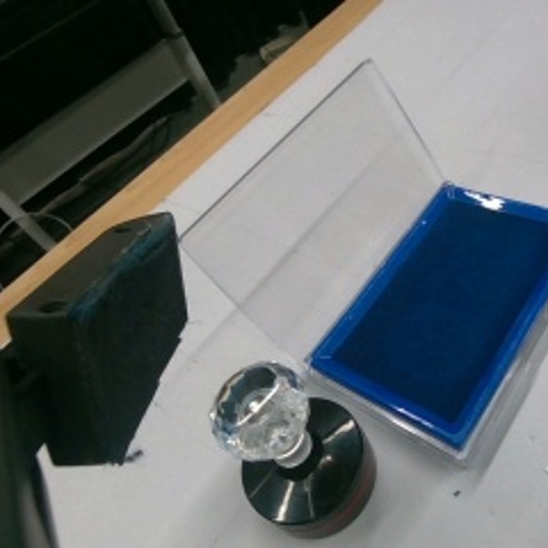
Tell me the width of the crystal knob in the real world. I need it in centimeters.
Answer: About 3.2 centimetres.
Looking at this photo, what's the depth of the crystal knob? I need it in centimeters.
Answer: About 16.4 centimetres.
